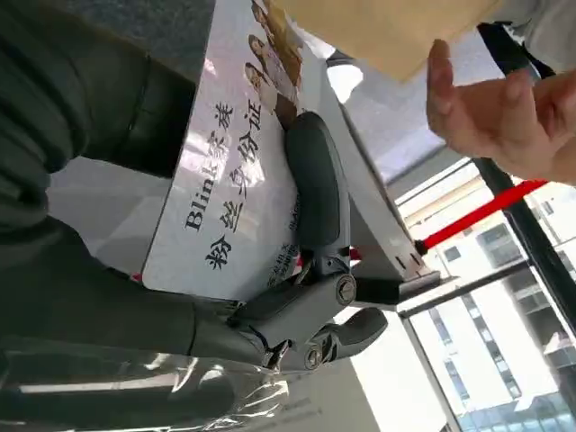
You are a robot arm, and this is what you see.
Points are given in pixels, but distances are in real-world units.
Q: I want to know how far pixel x=139, y=247 is from pixel x=437, y=169.
A: Around 269 cm, point to point.
Q: Identify the one closer to the camera: pixel x=90, y=205 or pixel x=139, y=247.
A: Looks like pixel x=90, y=205.
Q: Depth to pixel x=390, y=20, please.
A: Roughly 44 cm.
Q: camera to pixel x=97, y=198 distance pls
A: Pixel x=97, y=198 sits about 201 cm away.
Q: Work out how far pixel x=436, y=168 is from the camera's viewpoint.
A: That's 363 cm.
